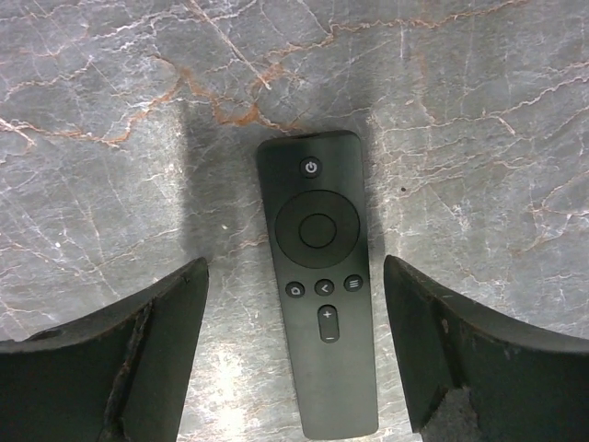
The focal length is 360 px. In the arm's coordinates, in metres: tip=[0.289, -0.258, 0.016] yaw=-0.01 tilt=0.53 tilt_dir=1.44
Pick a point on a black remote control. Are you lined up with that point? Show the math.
Black remote control: at (311, 177)
Where the gripper would land: (294, 268)
Error right in the picture ~ 0.007 m
Error up in the picture ~ 0.039 m
Picture right, in the arm's axes = (cos(yaw), sin(yaw)) = (cos(-0.01), sin(-0.01)) = (1.000, -0.010)
Picture up, in the arm's axes = (-sin(yaw), cos(yaw)) = (0.010, 1.000)
Move = error right * picture right + error up * picture up = 0.007 * (1.000, -0.010) + 0.039 * (0.010, 1.000) = (0.007, 0.039) m
Goal = tip + move = (0.289, -0.258) + (0.007, 0.039) = (0.296, -0.219) m
Length of the move = sqrt(0.007**2 + 0.039**2) = 0.040 m
Lined up (within 0.02 m)? 0.040 >= 0.02, so no
